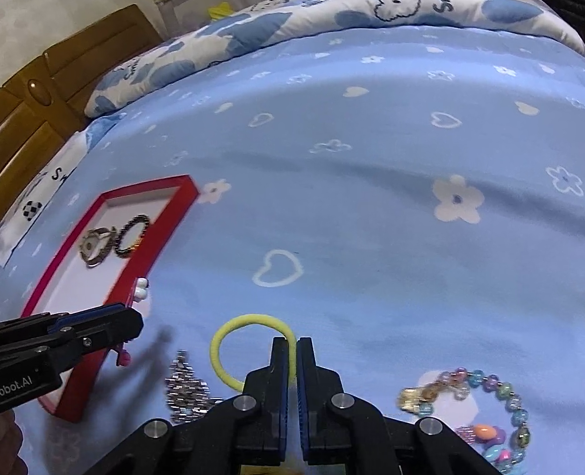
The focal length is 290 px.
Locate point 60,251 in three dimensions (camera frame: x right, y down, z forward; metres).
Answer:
(-0.343, 0.008, 0.325)

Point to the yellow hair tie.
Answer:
[254, 348]

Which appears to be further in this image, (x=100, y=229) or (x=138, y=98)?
(x=138, y=98)

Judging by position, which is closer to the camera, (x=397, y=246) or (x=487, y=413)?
(x=487, y=413)

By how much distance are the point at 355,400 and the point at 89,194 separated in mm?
649

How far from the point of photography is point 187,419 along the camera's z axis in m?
0.15

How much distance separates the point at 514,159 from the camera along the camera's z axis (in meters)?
0.21

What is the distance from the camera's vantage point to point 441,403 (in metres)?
0.11

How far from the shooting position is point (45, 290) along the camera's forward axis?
0.964 feet

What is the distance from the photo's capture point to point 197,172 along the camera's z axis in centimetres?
35.7

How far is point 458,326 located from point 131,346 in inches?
9.59

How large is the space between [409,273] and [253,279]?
0.368ft

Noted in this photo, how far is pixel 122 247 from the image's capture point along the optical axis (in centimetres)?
30.7

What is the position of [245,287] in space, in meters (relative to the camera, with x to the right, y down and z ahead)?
(-0.035, 0.037, 0.209)

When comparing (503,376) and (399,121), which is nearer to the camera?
(503,376)

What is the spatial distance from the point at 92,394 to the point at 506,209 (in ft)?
1.24

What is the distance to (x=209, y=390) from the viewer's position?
0.16 m

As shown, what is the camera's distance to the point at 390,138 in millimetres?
276
